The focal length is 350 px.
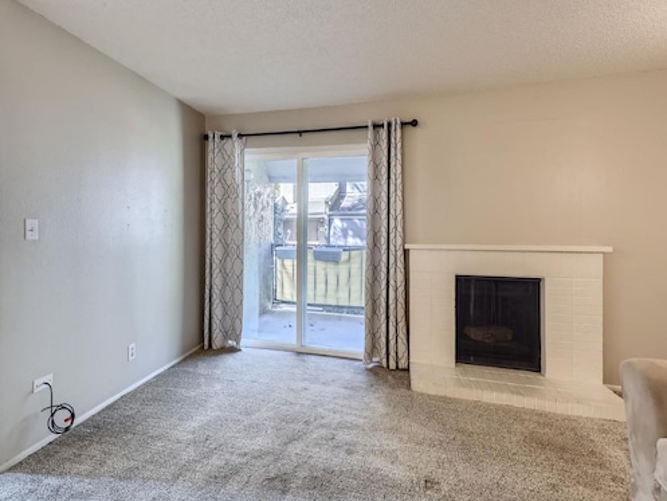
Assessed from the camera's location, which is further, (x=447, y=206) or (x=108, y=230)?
(x=447, y=206)

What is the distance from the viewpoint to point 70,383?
81.7 inches

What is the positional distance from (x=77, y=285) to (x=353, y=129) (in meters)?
2.52

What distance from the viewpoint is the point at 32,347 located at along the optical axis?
71.4 inches

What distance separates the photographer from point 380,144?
3189 millimetres

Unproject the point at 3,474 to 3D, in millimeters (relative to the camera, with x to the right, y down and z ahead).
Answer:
(-1641, 1108, 1670)

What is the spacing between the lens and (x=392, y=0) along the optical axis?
1777mm

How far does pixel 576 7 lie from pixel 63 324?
11.0ft

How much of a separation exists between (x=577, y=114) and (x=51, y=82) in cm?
368

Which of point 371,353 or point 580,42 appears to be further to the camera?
point 371,353

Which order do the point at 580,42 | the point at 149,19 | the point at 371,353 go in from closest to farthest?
the point at 149,19 < the point at 580,42 < the point at 371,353

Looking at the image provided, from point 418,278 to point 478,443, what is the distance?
1.31 m

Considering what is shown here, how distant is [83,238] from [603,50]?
3.57m

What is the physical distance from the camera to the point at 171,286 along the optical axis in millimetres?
3096

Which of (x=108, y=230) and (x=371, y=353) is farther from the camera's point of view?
(x=371, y=353)

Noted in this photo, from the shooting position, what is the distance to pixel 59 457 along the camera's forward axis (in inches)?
71.6

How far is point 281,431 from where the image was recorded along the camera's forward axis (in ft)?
7.17

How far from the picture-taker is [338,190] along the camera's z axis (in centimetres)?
350

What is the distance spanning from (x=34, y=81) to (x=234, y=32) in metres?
1.13

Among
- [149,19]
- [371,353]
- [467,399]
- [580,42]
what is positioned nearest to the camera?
[149,19]

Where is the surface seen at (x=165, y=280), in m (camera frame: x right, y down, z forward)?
(-1.49, 0.25, 3.02)

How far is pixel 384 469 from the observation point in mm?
1899

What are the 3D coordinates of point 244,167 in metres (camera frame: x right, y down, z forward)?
(-0.92, -0.86, 3.53)
